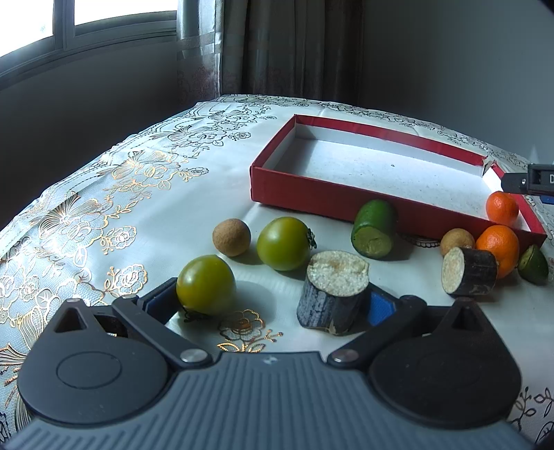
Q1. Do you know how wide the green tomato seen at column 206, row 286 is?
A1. 0.03 m

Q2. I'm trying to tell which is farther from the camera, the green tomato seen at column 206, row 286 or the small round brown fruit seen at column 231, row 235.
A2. the small round brown fruit

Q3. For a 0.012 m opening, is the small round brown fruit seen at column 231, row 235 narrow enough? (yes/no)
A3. no

